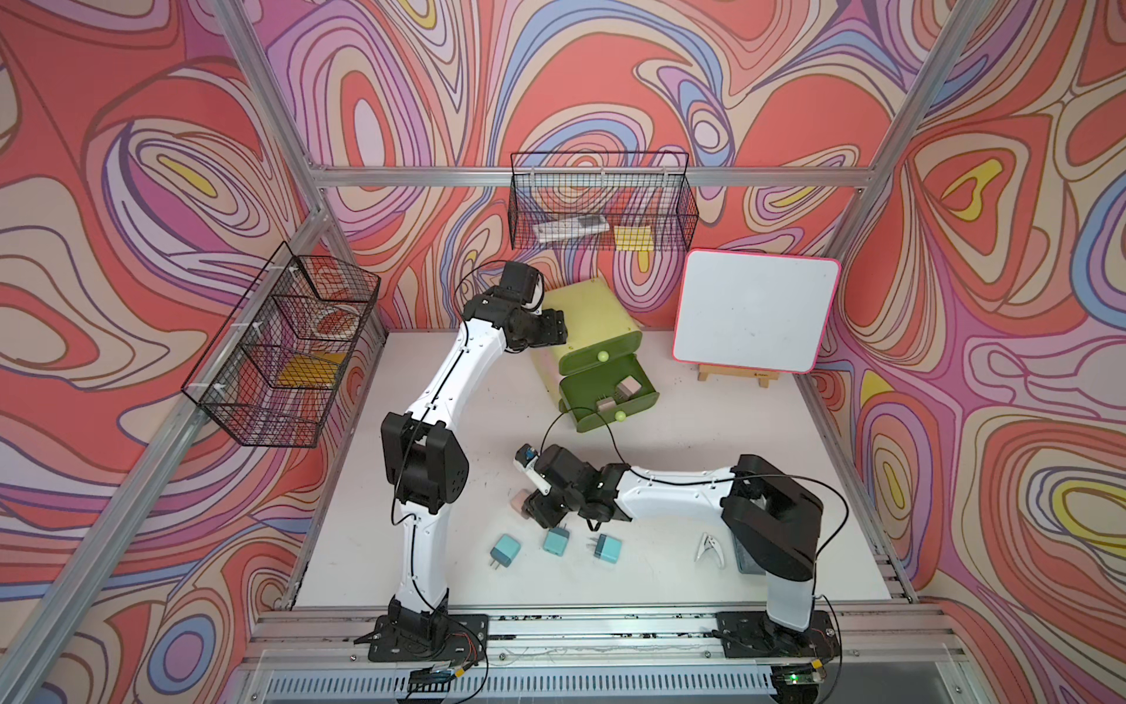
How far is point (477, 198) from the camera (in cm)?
97.2
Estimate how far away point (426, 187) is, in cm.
94.6
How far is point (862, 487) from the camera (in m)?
0.97
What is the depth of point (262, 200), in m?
0.79
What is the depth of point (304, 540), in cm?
91.0
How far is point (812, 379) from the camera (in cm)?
116.9
